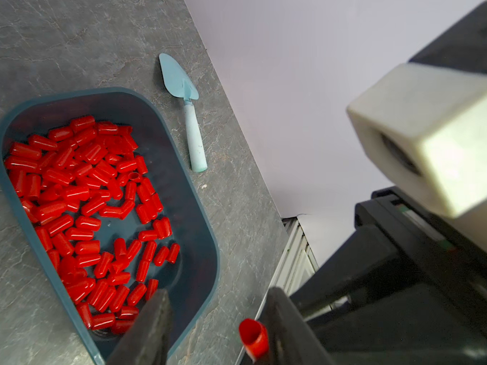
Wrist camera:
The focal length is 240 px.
The distance separating the pale blue plastic trowel from the fingertips is 0.325 m.
